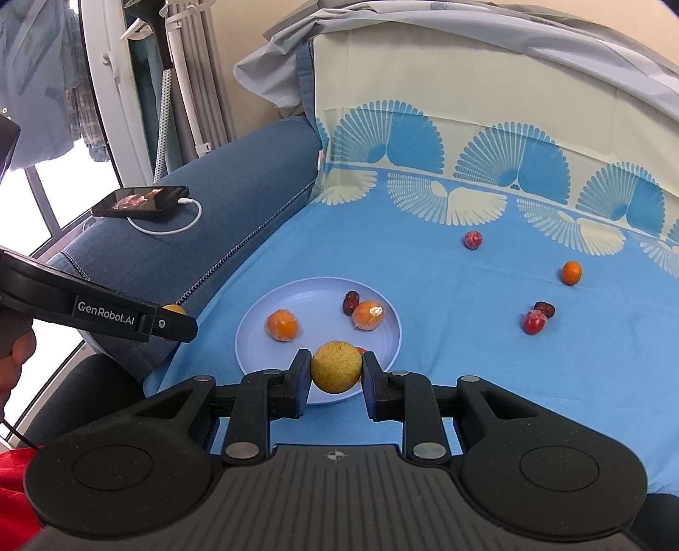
If the black phone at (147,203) were pushed a little toward the left edge of the frame, would it get farther from the centre?
Options: no | yes
yes
Which side of the black phone is the inner side, facing the round orange fruit at (281,326), in the image, left or right?
Options: left | right
right
If the round orange fruit at (281,326) and the speckled yellow ball-shaped fruit at (335,362) swapped places, would the round orange fruit at (281,326) look bigger to the camera afterward?
Options: no | yes
yes
